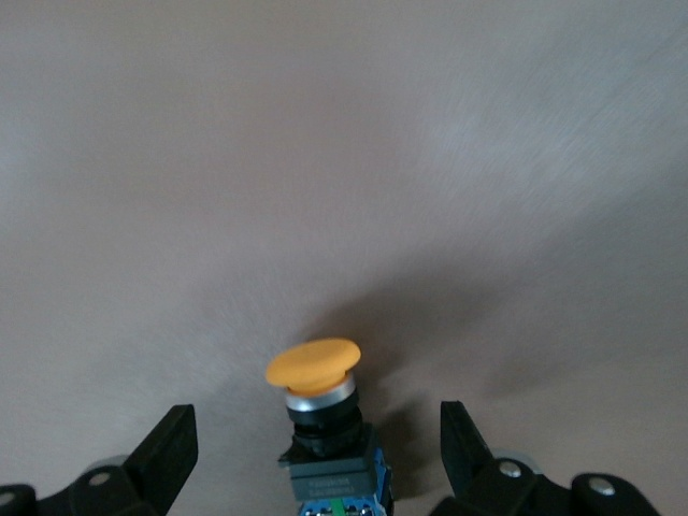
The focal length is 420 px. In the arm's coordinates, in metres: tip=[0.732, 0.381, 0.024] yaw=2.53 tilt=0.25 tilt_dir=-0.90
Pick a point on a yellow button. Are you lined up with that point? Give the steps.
Yellow button: pixel (313, 364)
Spot straight below the gripper: (319, 411)
Error right in the image: about -0.002 m
Error up in the image: about 0.019 m
Image right, in the arm's axes = (cos(yaw), sin(yaw)) = (cos(2.53), sin(2.53)) = (-0.819, 0.574)
Image up, in the arm's axes = (-sin(yaw), cos(yaw)) = (-0.574, -0.819)
Move = error right * image right + error up * image up = -0.002 * (-0.819, 0.574) + 0.019 * (-0.574, -0.819) = (-0.009, -0.017) m
Goal = tip + move = (0.732, 0.381) + (-0.009, -0.017) = (0.723, 0.364) m
Length of the move = sqrt((-0.009)^2 + (-0.017)^2) = 0.019 m
Lined up (within 0.02 m)? 0.019 < 0.02, so yes
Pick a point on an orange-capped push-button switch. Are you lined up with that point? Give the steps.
Orange-capped push-button switch: pixel (323, 426)
Spot straight below the gripper: (319, 411)
Error right in the image: about 0.002 m
Error up in the image: about -0.005 m
Image right, in the arm's axes = (cos(yaw), sin(yaw)) = (cos(2.53), sin(2.53)) = (-0.819, 0.574)
Image up, in the arm's axes = (-sin(yaw), cos(yaw)) = (-0.574, -0.819)
Move = error right * image right + error up * image up = 0.002 * (-0.819, 0.574) + (-0.005) * (-0.574, -0.819) = (0.001, 0.005) m
Goal = tip + move = (0.732, 0.381) + (0.001, 0.005) = (0.733, 0.386) m
Length of the move = sqrt(0.001^2 + 0.005^2) = 0.005 m
Lined up (within 0.02 m)? 0.005 < 0.02, so yes
